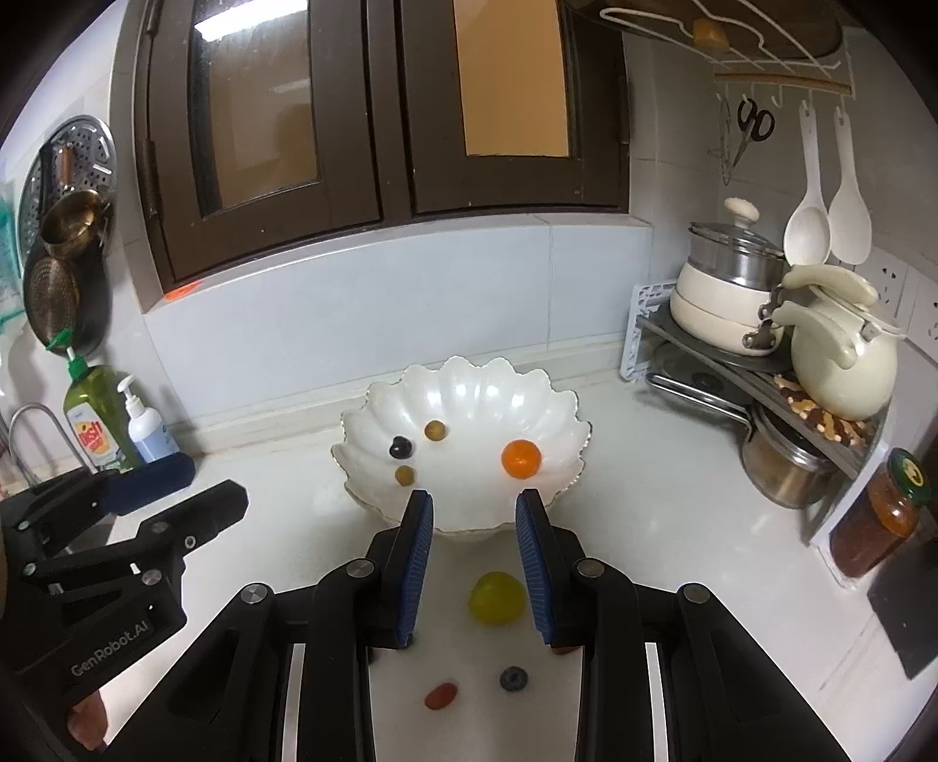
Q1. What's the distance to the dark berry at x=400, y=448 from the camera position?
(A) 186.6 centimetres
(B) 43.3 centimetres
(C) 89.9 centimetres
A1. (B) 43.3 centimetres

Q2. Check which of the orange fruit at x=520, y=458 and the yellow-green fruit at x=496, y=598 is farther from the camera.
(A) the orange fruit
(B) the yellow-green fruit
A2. (A) the orange fruit

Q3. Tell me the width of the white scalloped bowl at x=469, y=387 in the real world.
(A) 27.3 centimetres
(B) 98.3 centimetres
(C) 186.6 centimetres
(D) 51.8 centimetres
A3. (A) 27.3 centimetres

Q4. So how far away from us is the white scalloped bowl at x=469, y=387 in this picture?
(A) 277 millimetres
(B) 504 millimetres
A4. (B) 504 millimetres

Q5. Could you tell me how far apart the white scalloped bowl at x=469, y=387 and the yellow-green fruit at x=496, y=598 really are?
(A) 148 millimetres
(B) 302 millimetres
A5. (B) 302 millimetres

